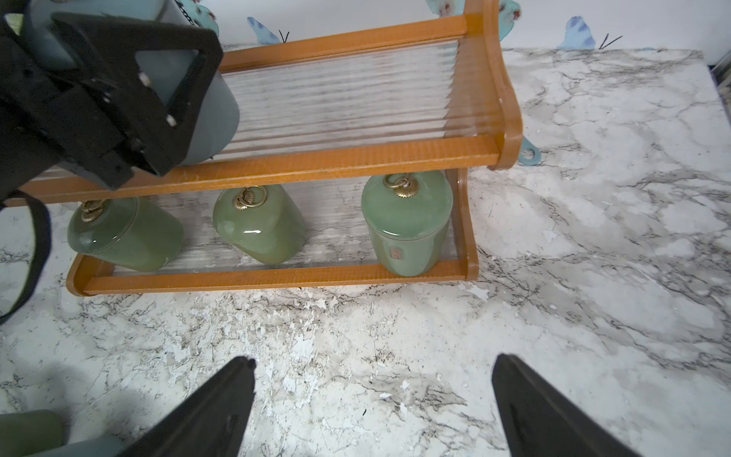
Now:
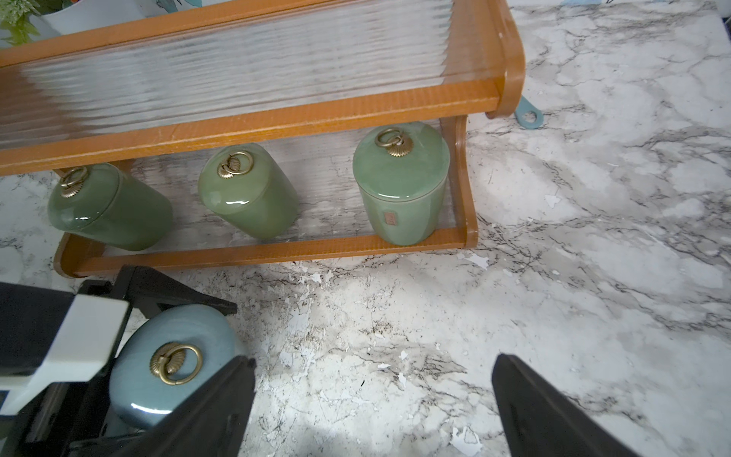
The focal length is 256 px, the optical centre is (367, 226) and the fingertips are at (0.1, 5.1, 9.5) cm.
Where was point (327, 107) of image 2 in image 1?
[342, 155]
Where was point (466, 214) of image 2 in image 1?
[467, 249]
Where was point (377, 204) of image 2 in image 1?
[383, 240]
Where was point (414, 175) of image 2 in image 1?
[419, 216]
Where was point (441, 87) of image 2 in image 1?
[446, 141]
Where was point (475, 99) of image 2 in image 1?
[477, 155]
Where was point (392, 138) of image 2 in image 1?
[399, 179]
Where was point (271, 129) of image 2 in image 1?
[289, 174]
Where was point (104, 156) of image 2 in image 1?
[131, 192]
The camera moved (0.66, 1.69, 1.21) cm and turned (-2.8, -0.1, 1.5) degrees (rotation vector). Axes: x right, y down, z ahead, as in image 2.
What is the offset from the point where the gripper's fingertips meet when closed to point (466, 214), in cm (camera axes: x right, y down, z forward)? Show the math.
Same point in image 1: (467, 249)
Lens distortion: small, but non-square pixels can throw off triangulation
Depth by eye ≈ 24.9 cm
Right of the camera = (x - centre x) · depth / focal length = (466 - 367) · 24.9 / 256 = 9.6 cm
Down from the camera = (y - centre y) · depth / focal length = (214 - 226) · 24.9 / 256 = -1.2 cm
Offset = (right, down, depth) - fingertips = (9.6, -1.2, 24.9) - (0.1, 5.1, 9.5) = (9.5, -6.3, 15.4) cm
Is that point where the fingertips would close? no
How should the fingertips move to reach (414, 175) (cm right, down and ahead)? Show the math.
Same point in image 1: (419, 216)
Lens distortion: small, but non-square pixels can throw off triangulation
Depth by eye ≈ 19.3 cm
Right of the camera ≈ 3.6 cm
Down from the camera ≈ -3.6 cm
Offset = (right, down, depth) - fingertips = (3.6, -3.6, 19.3) - (0.1, 5.1, 9.5) = (3.5, -8.7, 9.8) cm
Is that point where the fingertips would close? no
